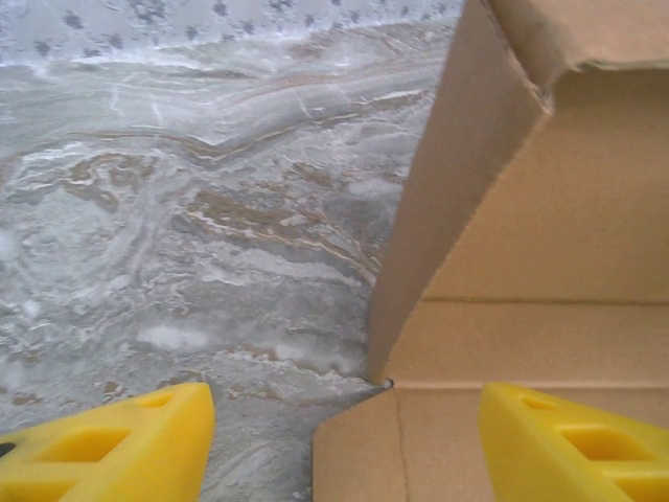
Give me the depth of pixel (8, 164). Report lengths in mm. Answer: 246 millimeters
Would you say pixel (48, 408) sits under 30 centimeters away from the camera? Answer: yes
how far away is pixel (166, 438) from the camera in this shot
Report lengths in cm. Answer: 7.1 centimeters
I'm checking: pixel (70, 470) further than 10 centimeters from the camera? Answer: no
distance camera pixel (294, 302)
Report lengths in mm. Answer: 222 millimeters
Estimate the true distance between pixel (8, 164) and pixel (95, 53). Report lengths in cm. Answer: 12.9 centimeters
